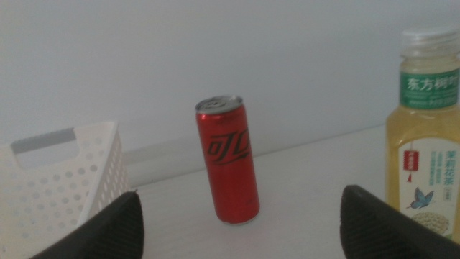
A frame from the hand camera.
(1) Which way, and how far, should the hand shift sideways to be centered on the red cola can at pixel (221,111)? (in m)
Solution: left: 0.014 meters
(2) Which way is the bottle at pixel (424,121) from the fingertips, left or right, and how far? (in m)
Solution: right: 0.142 meters
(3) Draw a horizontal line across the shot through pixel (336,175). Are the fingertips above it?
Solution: no
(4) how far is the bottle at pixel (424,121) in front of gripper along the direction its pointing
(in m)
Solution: about 0.131 meters
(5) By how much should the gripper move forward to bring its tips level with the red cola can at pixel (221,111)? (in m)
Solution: about 0.227 meters
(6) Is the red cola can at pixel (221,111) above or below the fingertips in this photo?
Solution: above
